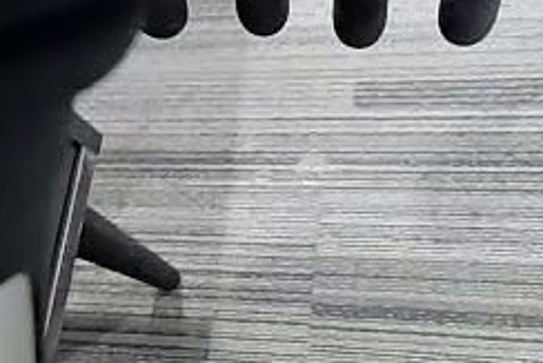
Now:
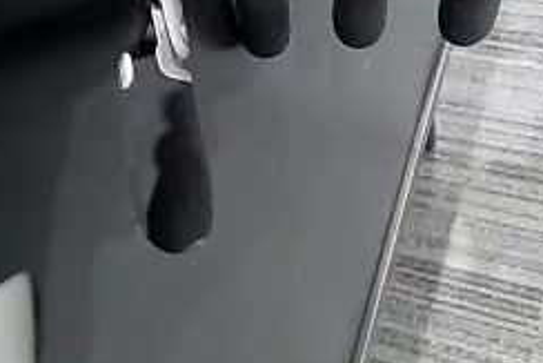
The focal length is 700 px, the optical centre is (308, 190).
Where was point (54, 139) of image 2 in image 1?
on the gripper
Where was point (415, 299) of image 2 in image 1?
out of view
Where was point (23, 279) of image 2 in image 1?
on the gripper
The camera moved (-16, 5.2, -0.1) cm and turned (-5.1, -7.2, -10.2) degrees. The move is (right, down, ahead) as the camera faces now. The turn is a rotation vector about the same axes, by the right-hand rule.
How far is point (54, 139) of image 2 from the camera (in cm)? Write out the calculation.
In image 1: it moves with the camera, so can't triangulate
Depth by eye ≈ 7.1 cm
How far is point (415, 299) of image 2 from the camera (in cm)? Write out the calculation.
In image 1: out of view, so can't triangulate
Depth by eye ≈ 61.1 cm
